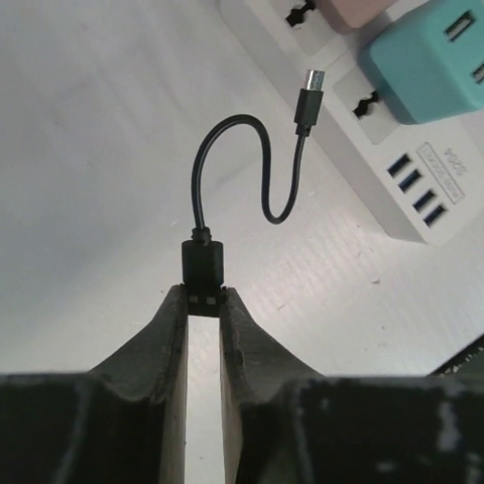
Question: Quick one: depth of the plug at [200, 249]?
Answer: 5.4 inches

Question: how long the plug at [200, 249] in real life
Answer: 1.1 inches

Question: What's the plug at [200, 249]'s width?
Answer: 0.5 inches

Question: what is distance of the teal adapter at [441, 63] to the camera
Answer: 5.9 inches

